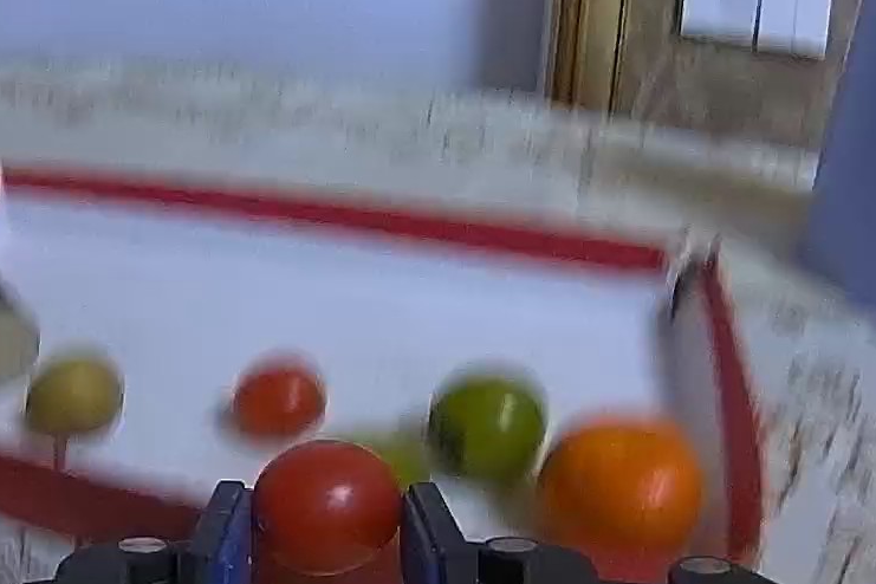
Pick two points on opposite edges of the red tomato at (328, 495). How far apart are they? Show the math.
Actual span ≈ 2.2 cm
Edge pixels: (328, 440), (328, 579)
Span in the image = 579 - 440 = 139 px
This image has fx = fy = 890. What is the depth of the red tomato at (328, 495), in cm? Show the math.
Depth = focal length * actual span / span in the image = 890 * 2.2 / 139 = 14.1 cm
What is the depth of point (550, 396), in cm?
29.4
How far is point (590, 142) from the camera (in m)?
0.586
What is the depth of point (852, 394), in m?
0.302
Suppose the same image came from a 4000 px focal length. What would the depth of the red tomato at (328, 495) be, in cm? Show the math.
Depth = focal length * actual span / span in the image = 4000 * 2.2 / 139 = 63.3 cm
